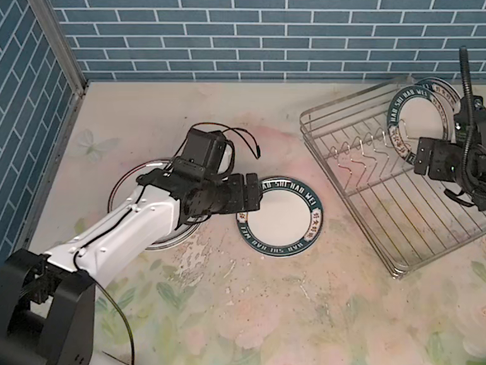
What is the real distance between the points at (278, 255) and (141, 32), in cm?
63.5
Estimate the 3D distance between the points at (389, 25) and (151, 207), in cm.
77.3
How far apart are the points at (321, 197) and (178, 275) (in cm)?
33.1
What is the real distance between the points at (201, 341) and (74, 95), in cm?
77.0
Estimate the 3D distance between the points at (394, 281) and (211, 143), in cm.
46.2
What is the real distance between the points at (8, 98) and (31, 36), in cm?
16.8
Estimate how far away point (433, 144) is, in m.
0.780
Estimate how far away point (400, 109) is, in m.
1.061
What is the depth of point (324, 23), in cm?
112.4
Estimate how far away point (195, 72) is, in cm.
126.1
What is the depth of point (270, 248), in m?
0.914
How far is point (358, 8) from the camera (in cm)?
109.7
